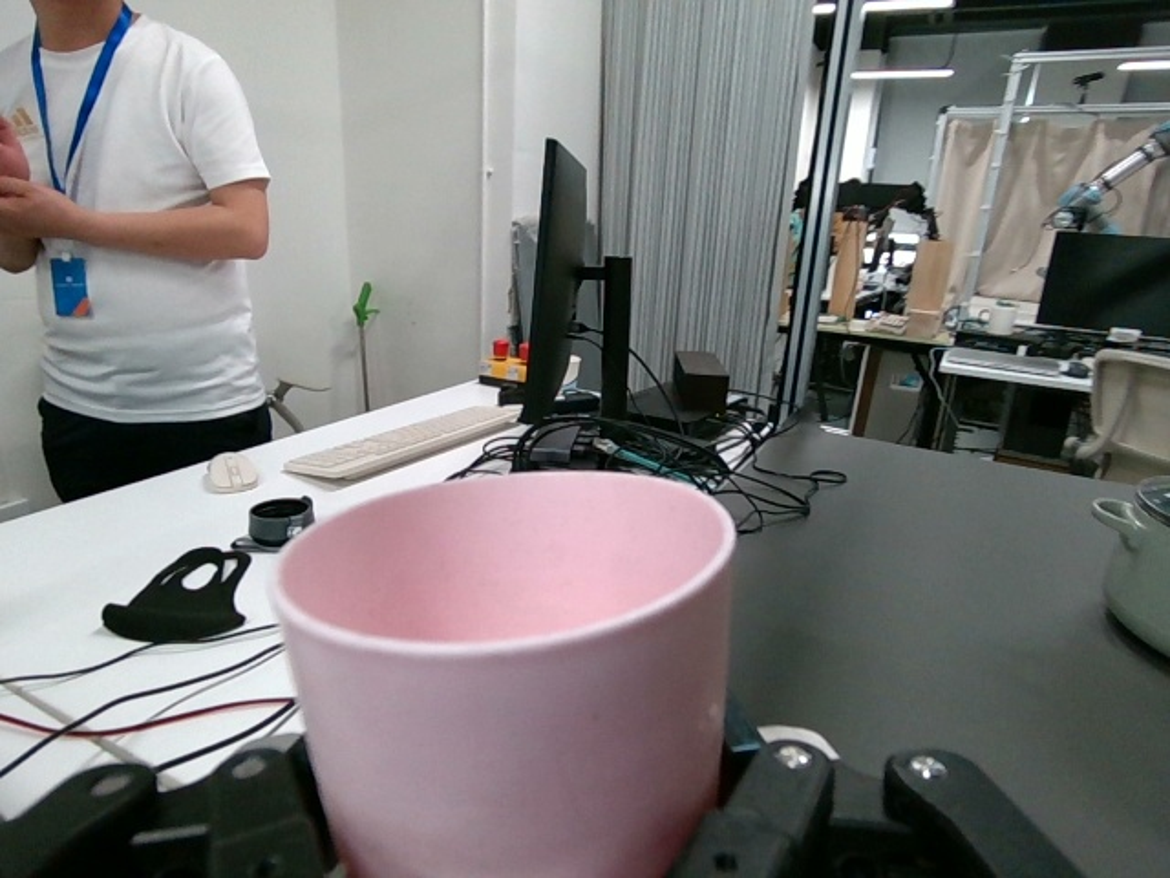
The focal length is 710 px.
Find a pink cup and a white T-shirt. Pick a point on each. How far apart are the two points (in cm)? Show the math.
Pink cup: at (494, 714), depth ≈ 8.2 cm
White T-shirt: at (165, 352), depth ≈ 109.2 cm
Gap in the image plane ≈ 67.3 cm
Depth gap = 109.2 − 8.2 = 101.0 cm
Total distance = √(gap in the image plane² + depth gap²) = √(67.3² + 101.0²) = 121.4 cm
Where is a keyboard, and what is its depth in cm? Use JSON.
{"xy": [359, 458], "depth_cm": 108.3}
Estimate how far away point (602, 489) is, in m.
0.14
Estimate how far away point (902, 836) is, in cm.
10.0
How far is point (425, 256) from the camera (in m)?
2.46
